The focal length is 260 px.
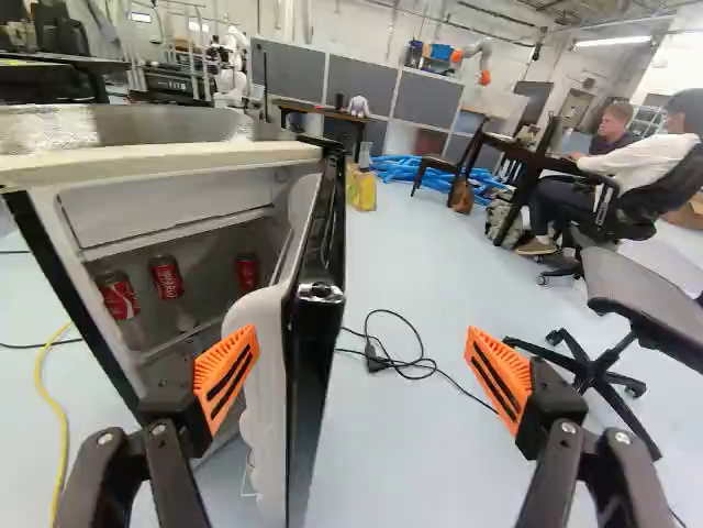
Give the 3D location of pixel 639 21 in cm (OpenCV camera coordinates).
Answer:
(556.0, -506.6, 479.0)

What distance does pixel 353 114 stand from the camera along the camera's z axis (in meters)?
2.906

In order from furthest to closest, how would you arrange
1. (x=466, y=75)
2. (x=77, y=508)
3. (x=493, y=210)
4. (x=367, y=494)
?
(x=466, y=75) → (x=493, y=210) → (x=367, y=494) → (x=77, y=508)

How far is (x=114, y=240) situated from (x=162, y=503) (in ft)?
1.538

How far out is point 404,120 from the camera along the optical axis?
11.144ft

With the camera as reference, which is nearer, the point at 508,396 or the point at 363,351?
the point at 508,396

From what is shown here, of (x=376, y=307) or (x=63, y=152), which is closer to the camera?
(x=63, y=152)

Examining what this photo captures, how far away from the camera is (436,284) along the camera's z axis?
5.534 feet

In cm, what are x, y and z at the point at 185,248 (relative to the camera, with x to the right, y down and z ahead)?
(-44.5, -6.7, 65.8)

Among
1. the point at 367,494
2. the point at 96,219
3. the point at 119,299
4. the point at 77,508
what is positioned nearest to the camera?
the point at 77,508

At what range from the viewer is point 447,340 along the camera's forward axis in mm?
1296

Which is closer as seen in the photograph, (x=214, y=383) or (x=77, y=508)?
(x=77, y=508)

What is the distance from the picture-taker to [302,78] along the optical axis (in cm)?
293.4

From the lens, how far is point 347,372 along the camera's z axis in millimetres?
1026

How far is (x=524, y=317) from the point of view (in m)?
1.559

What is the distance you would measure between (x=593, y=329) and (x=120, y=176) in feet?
7.132

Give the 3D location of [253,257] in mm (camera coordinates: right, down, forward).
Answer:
(-287, -44, 693)

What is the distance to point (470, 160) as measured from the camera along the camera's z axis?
2.848 m

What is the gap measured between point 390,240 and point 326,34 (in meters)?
7.158

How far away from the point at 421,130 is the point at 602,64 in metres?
6.755

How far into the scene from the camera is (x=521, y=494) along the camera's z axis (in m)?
0.792

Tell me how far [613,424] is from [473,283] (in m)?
0.957

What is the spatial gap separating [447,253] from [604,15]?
8.136 m
